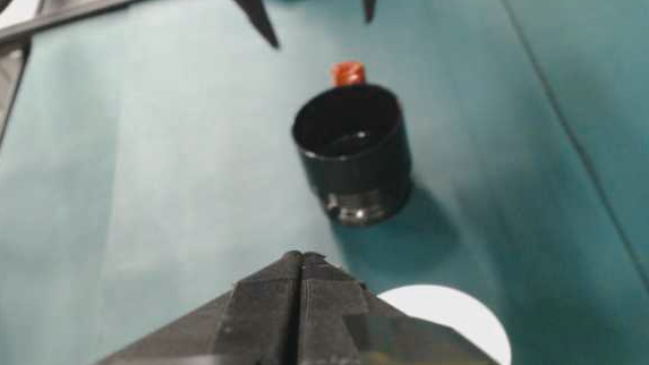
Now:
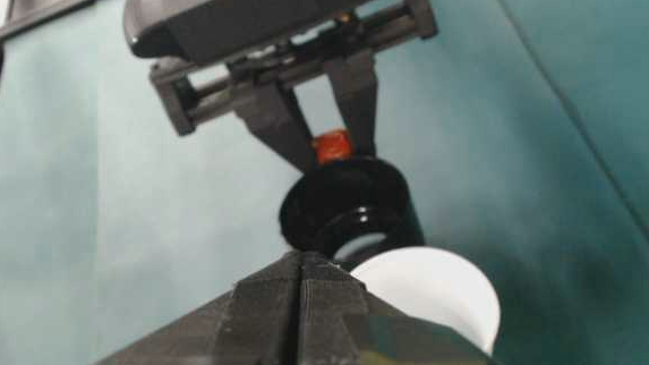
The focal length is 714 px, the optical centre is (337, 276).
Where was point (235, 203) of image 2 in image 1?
[249, 220]
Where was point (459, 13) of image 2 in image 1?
[489, 57]
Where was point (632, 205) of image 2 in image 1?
[646, 265]
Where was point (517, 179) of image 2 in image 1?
[533, 227]
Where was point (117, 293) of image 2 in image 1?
[122, 296]
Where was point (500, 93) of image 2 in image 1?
[523, 140]
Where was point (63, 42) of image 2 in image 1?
[92, 42]
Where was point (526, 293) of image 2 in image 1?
[534, 340]
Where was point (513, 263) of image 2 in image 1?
[523, 309]
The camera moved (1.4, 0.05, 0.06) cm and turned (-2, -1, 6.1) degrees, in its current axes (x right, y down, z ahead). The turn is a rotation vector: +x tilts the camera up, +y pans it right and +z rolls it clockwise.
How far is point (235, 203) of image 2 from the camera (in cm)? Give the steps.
In image 1: (249, 220)
Lens distortion: small
Without the rotation = (249, 220) rotated by (2, 1, -6.1) degrees = (255, 204)
Disparity in x = 255 - 235 = 20 px
Pixels from centre = 255 - 337 = -82 px
Depth = (focal length * move right - pixels from centre * move ahead) / disparity = (714 * 1.4 - (-82) * 0.06) / 20 = (999.6 - (-4.92)) / 20 = 1004.52 / 20 = 50.2 cm
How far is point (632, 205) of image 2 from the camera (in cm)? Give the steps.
In image 1: (646, 265)
Lens distortion: small
Without the rotation = (646, 265) rotated by (2, 1, -6.1) degrees = (657, 206)
Disparity in x = 657 - 632 = 25 px
Pixels from centre = 657 - 337 = 320 px
Depth = (focal length * move right - pixels from centre * move ahead) / disparity = (714 * 1.4 - 320 * 0.06) / 25 = (999.6 - 19.2) / 25 = 980.4 / 25 = 39.2 cm
